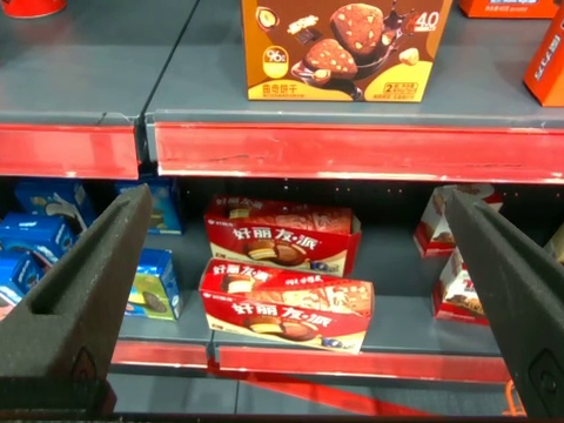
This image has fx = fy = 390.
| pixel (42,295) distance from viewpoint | 0.077m |
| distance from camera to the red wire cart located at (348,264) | Not found |
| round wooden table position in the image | Round wooden table not found |
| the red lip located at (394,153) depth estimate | 0.287m |
